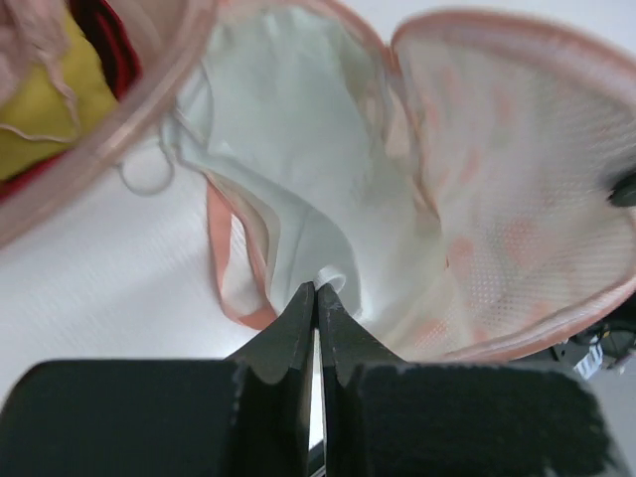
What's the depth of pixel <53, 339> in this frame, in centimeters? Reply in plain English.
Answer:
From the viewpoint of this photo, pixel <53, 339> is 29.3 centimeters away.
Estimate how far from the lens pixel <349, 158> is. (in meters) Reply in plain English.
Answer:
The z-distance from the camera to pixel <349, 158> is 0.321 meters.
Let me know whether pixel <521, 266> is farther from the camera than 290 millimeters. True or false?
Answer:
False.
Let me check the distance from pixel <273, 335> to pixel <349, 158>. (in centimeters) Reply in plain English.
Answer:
The actual distance between pixel <273, 335> and pixel <349, 158> is close to 24.9 centimeters.
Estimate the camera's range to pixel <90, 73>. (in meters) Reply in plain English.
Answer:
The distance from the camera to pixel <90, 73> is 0.232 meters.
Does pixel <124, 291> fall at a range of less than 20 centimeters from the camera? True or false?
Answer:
False.
